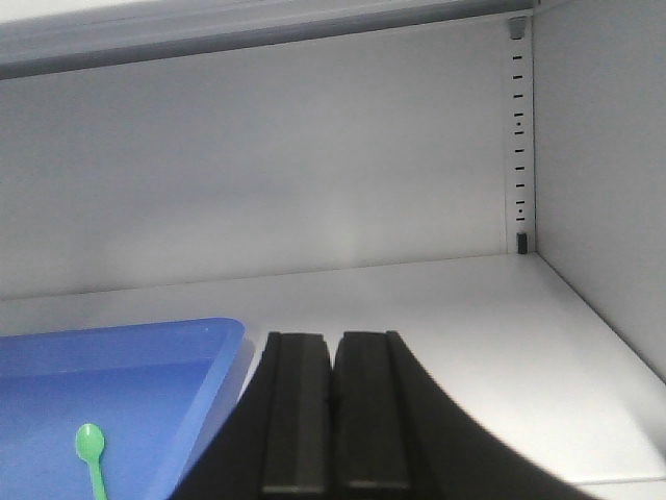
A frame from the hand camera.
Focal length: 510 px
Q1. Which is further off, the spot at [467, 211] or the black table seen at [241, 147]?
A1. not in this picture

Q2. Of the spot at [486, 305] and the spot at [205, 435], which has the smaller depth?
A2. spot at [205, 435]

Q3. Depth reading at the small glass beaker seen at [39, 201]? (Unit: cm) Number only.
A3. no small glass beaker in this image

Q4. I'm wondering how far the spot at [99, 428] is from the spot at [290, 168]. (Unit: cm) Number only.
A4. 34.3

